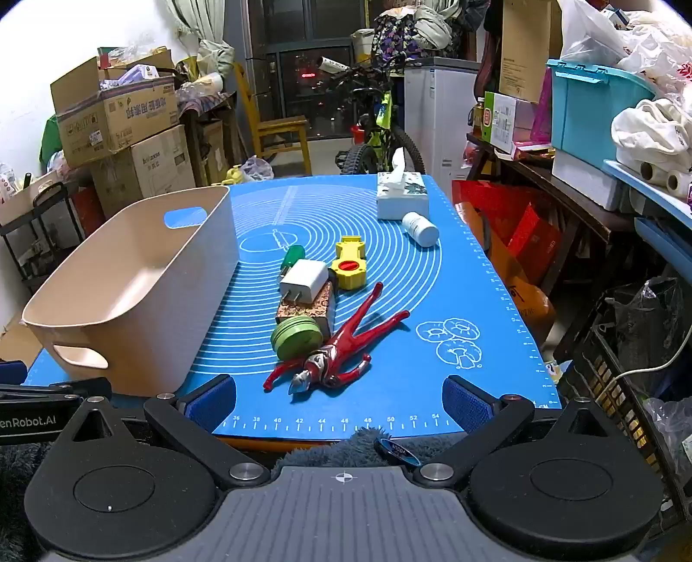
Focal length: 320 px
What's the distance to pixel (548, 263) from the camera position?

around 86.5 centimetres

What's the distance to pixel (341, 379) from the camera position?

around 29.0 centimetres

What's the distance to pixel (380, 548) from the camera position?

around 3.9 centimetres

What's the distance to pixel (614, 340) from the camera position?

around 55.2 centimetres

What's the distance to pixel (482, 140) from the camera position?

around 113.7 centimetres

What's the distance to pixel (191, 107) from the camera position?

around 110.3 centimetres

